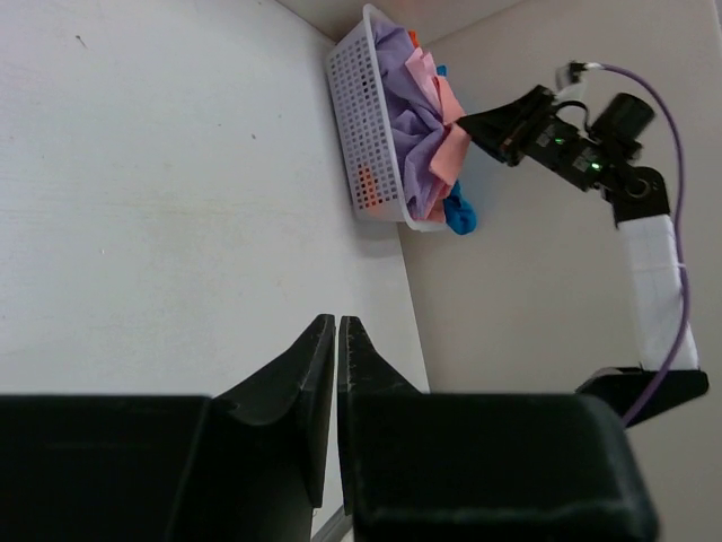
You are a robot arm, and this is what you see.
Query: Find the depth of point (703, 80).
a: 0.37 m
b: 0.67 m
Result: b
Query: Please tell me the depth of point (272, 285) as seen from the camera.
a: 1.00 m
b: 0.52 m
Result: b
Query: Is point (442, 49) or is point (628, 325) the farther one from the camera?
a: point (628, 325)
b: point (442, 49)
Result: b
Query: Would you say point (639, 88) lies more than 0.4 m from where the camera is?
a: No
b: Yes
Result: b
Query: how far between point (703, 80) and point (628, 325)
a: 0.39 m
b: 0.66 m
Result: a
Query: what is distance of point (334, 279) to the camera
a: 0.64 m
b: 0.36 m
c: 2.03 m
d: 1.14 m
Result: a
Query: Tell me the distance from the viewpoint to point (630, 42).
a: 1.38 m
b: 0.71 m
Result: b
